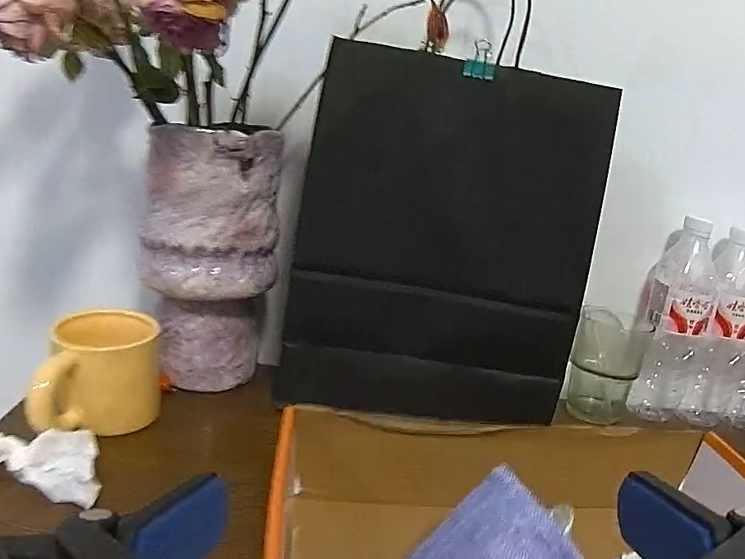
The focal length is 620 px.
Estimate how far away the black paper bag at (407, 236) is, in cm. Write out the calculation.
Actual span ≈ 25.2 cm
Endpoints: (299, 217), (587, 269)
Apparent span = √((587 − 299)² + (269 − 217)²) = 293 px
Depth = focal length × actual span / apparent span = 620 × 25.2 / 293 = 53.3 cm
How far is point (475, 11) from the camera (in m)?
0.56
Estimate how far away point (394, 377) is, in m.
0.55
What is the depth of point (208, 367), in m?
0.54
